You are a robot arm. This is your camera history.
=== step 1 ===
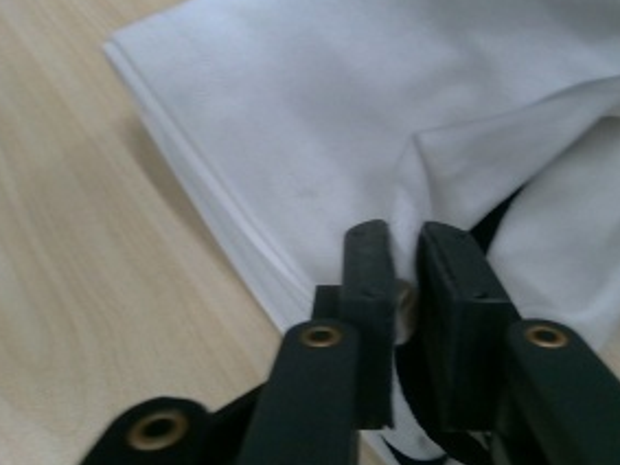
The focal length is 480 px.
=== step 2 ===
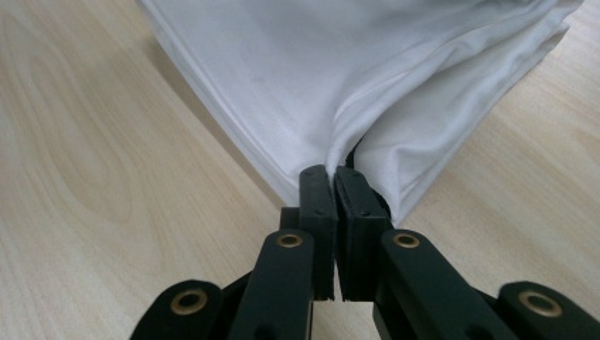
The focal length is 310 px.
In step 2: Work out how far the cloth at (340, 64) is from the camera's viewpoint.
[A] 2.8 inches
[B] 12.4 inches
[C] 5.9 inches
[C]
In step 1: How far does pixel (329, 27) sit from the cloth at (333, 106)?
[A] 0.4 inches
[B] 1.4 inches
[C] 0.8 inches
[B]
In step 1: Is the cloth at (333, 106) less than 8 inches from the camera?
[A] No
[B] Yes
[B]
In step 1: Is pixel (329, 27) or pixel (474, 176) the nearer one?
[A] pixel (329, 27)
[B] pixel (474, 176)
[B]
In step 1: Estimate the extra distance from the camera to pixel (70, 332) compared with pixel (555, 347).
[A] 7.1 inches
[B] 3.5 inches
[B]
